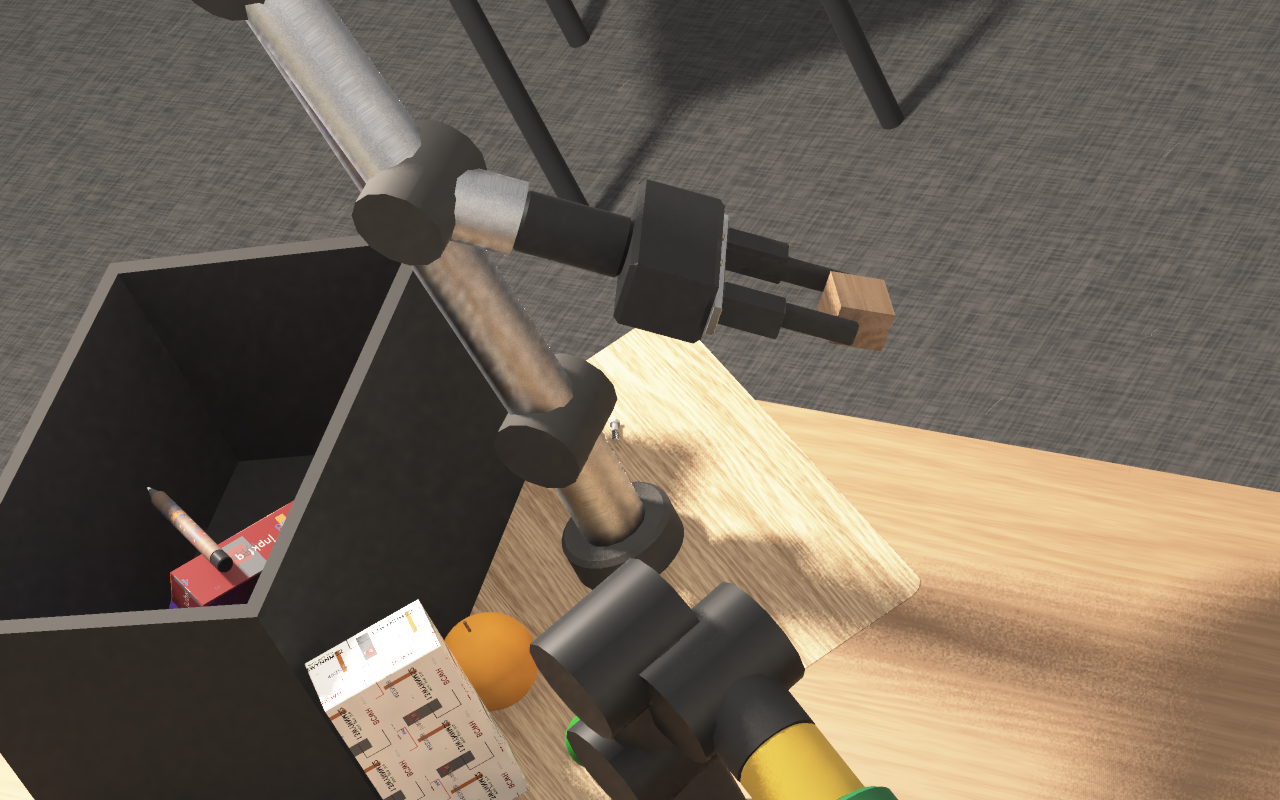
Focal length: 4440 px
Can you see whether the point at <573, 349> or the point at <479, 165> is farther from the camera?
The point at <573, 349>.
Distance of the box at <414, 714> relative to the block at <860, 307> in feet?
About 1.4 feet.
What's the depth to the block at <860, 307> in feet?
About 10.0 feet.
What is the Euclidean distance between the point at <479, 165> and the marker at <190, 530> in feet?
About 1.8 feet.
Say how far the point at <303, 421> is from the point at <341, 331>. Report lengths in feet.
About 0.4 feet.
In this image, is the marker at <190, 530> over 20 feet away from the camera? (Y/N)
N.
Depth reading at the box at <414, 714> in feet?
About 10.4 feet.
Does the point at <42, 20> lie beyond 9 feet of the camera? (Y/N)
Y.
